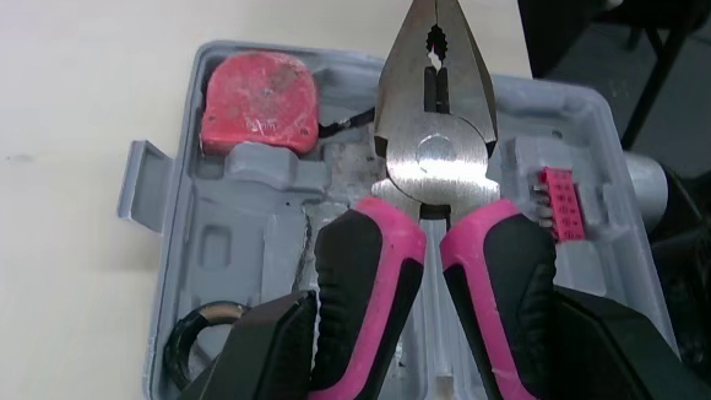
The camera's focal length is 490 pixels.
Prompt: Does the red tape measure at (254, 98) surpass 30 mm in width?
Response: Yes

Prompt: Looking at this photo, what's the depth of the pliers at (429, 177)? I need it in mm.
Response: Depth: 105 mm.

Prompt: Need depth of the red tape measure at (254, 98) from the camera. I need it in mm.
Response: Its depth is about 255 mm.

